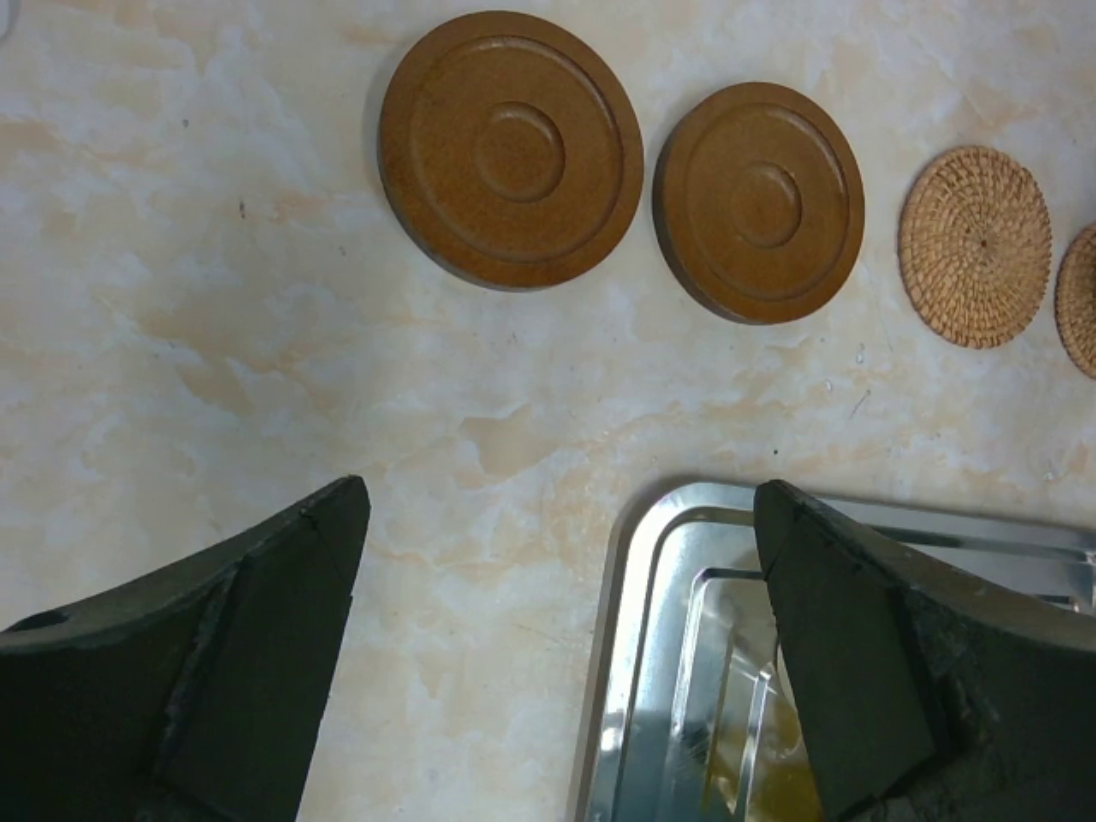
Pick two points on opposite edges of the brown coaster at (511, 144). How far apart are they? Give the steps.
Physical span ≈ 10.8 cm
Opposite edges: (379, 150), (641, 150)
Span in the image = 641 - 379 = 262 px
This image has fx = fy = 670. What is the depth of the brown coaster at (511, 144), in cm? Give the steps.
Distance = focal length * physical span / span in the image = 670 * 10.8 / 262 = 27.6 cm
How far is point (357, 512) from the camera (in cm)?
14.5
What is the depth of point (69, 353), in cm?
23.1
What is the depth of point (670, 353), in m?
0.30
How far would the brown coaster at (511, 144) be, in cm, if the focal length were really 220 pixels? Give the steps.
Distance = focal length * physical span / span in the image = 220 * 10.8 / 262 = 9.1 cm
